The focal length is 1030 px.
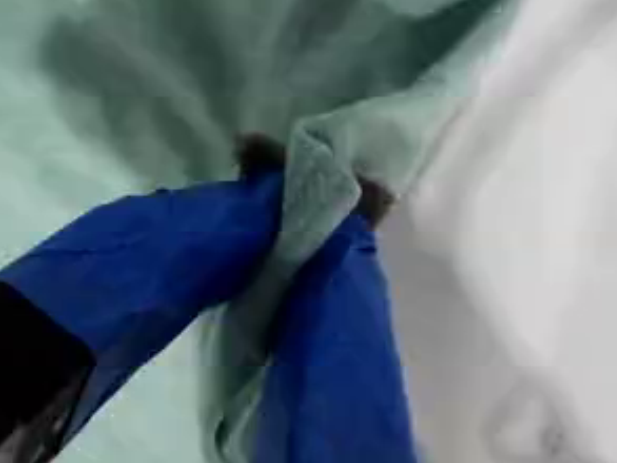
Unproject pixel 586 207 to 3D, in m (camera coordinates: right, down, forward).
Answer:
(0.066, -0.006, 0.246)

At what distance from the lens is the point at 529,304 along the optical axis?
261mm

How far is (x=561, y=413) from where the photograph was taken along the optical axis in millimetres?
269

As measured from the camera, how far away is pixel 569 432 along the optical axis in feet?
0.885

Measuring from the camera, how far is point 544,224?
251 millimetres

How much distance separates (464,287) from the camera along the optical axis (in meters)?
0.266

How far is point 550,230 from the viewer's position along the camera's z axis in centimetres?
25.1

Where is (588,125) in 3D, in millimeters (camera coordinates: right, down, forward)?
(64, -24, 239)

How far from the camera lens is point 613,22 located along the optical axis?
228 millimetres

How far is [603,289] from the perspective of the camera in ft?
0.827

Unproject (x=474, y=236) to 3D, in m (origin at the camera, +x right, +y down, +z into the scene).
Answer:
(0.042, 0.001, 0.259)

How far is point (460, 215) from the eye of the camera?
25.9 cm
